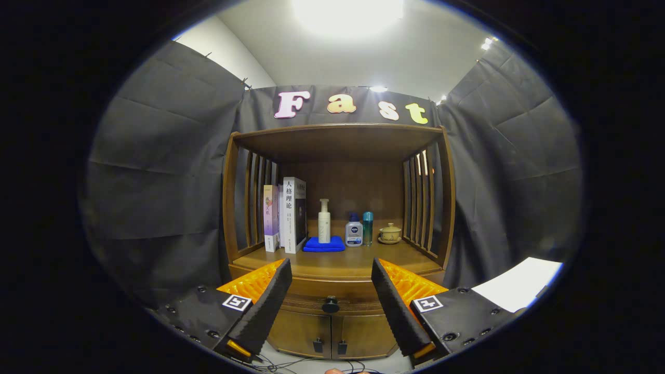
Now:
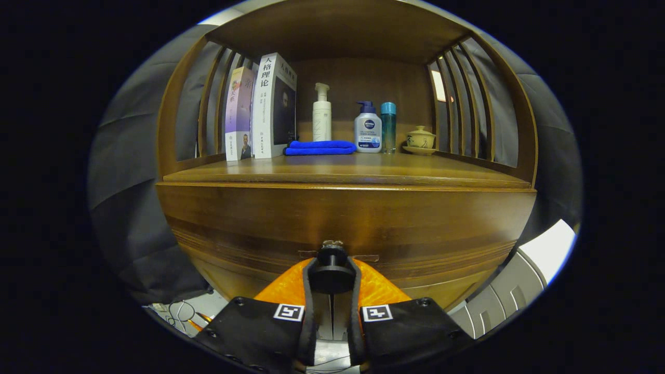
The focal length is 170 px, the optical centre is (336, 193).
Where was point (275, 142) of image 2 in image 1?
[297, 243]
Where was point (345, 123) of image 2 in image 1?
[339, 222]
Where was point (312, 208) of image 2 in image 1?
[325, 288]
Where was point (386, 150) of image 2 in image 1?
[366, 243]
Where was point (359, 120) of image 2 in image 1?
[348, 226]
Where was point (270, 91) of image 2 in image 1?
[293, 211]
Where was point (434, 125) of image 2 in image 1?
[403, 215]
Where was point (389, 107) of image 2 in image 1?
[368, 216]
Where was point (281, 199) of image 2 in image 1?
[312, 285]
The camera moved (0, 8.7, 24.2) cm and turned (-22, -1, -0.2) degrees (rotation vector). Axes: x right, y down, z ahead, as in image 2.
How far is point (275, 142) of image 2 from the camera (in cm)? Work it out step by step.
In image 1: (297, 243)
Lens distortion: too large to triangulate
Depth ≈ 29.4 cm
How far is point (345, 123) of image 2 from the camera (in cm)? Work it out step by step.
In image 1: (339, 222)
Lens distortion: too large to triangulate
Depth ≈ 43.3 cm
